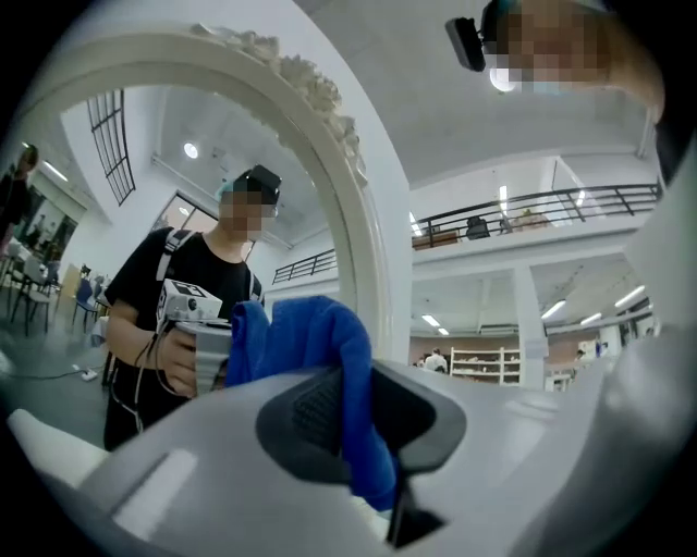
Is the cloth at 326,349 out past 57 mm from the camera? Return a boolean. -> True
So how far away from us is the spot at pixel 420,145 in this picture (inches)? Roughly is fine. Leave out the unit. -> 106
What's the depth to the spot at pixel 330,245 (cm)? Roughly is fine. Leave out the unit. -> 474
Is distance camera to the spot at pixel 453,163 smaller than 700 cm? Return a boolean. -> True
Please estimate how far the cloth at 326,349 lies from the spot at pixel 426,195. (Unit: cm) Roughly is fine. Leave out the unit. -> 447
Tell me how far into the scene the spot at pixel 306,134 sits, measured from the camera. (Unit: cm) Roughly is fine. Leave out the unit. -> 17
